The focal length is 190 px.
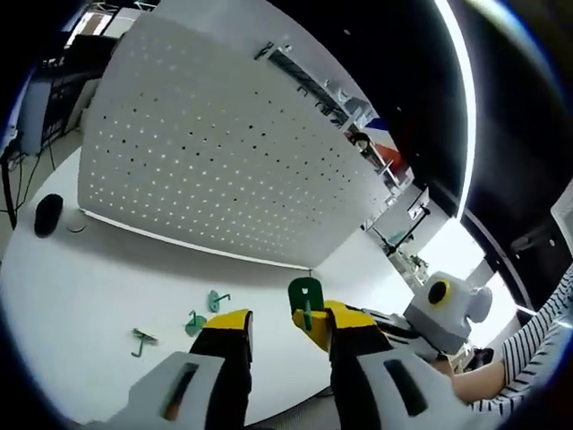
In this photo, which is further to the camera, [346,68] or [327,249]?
[346,68]

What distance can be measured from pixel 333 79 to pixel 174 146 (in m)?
3.16

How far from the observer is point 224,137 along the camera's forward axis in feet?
0.85

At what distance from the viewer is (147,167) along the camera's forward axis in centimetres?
23.5

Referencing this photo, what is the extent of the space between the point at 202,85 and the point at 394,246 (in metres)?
2.31

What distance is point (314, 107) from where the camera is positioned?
0.28m

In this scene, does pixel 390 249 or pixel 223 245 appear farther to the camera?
pixel 390 249

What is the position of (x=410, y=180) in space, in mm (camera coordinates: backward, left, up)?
(-4430, -3429, 1155)

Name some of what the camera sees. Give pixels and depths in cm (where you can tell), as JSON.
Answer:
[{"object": "white pegboard", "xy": [224, 143], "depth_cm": 26.7}, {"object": "green hook", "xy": [305, 299], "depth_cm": 12.9}, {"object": "table", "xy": [89, 277]}]

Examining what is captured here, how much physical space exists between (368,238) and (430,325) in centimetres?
188.6

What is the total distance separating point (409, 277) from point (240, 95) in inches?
151.40

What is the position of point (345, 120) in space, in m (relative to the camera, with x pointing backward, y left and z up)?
(-2.641, -0.915, 1.625)

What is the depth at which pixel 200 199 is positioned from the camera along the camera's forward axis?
0.32 m

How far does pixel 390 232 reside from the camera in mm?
4707

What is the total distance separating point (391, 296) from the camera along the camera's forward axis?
995mm

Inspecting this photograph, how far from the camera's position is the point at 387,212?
4.83 m

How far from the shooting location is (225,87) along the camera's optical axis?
8.14 inches

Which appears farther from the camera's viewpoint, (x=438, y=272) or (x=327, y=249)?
(x=327, y=249)
